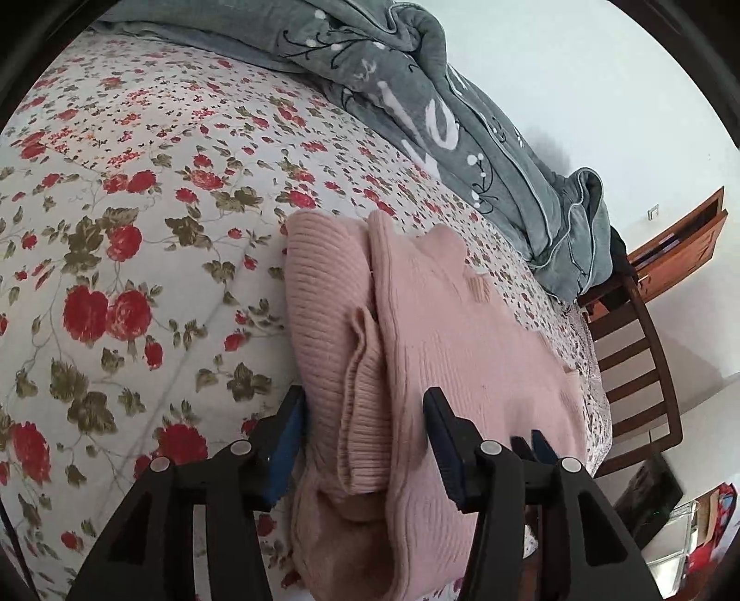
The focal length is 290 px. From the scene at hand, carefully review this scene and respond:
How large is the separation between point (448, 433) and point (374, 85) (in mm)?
438

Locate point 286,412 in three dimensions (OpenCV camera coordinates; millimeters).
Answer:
(-28, 32, 95)

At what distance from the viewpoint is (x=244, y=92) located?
215 millimetres

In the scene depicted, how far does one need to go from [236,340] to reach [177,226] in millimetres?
67

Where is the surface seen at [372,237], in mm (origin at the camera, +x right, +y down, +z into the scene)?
(4, -47, 154)

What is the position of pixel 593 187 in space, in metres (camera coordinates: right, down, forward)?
(0.646, -0.382, 0.543)

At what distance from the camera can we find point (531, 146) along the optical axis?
68.6cm

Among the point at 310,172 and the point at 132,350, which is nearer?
the point at 132,350

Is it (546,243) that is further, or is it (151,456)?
(546,243)

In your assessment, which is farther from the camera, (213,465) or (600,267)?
(600,267)

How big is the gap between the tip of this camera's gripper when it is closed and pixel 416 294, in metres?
0.064

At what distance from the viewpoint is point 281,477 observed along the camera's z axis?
75mm

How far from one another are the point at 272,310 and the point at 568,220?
762 millimetres

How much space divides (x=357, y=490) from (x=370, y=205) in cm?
23.1

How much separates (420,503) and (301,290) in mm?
99

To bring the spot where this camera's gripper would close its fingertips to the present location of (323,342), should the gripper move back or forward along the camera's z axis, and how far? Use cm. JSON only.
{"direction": "back", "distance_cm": 1.9}

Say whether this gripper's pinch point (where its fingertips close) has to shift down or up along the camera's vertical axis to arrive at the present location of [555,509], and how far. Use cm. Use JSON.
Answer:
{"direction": "down", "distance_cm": 1.6}

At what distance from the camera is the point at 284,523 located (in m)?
0.093

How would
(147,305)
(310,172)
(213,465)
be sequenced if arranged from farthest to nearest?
(310,172) → (147,305) → (213,465)

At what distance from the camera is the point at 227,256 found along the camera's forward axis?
0.423 feet

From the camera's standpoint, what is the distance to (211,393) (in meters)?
0.099

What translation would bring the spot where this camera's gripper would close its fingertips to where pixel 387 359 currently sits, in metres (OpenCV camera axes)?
(0.009, -0.020, -0.017)

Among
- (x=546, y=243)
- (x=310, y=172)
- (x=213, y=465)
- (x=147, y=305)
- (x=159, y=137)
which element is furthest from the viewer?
(x=546, y=243)

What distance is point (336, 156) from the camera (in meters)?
0.264

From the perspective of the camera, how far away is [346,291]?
12.1cm

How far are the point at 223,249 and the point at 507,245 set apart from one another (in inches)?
23.38

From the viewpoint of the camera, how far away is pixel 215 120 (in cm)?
16.1
